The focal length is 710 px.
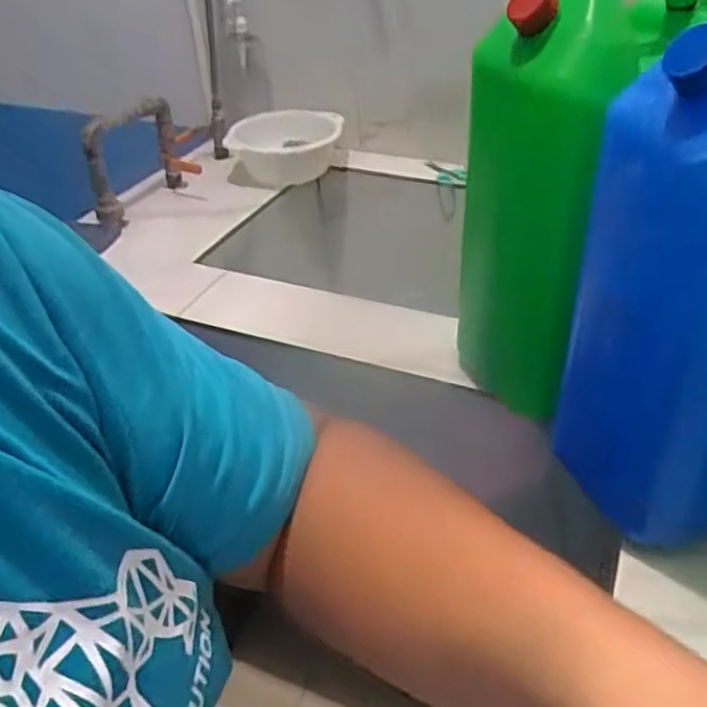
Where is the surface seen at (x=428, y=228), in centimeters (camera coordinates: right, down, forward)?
(14.5, -24.2, 136.1)

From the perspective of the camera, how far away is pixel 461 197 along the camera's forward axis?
1.274 meters

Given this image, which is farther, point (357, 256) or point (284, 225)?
point (357, 256)

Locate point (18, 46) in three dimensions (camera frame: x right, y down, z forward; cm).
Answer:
(-81.3, -74.6, 173.3)

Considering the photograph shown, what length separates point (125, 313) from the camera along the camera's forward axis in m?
0.283

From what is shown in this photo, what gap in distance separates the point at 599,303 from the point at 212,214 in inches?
33.40

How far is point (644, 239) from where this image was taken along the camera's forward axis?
531 mm

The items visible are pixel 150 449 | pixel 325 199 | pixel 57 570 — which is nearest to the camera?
pixel 57 570

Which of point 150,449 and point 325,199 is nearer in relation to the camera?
point 150,449

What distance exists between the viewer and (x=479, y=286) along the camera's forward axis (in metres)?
1.056

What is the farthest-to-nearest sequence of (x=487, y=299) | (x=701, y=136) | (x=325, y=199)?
1. (x=325, y=199)
2. (x=487, y=299)
3. (x=701, y=136)

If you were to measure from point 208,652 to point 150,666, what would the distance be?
0.145ft

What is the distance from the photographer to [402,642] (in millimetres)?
286

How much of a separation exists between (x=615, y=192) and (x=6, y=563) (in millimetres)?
456

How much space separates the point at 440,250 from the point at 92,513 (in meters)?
1.199

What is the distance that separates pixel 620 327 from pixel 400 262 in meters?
0.864

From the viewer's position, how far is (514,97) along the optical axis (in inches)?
25.35

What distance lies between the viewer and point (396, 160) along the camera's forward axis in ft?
4.455

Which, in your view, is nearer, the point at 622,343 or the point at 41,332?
the point at 41,332

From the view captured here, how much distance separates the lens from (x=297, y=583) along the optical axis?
13.18 inches

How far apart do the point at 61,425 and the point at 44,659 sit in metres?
0.074

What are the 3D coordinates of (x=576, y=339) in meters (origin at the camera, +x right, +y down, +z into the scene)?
(0.210, -0.013, 0.658)

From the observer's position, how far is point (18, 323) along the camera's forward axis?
0.239 metres
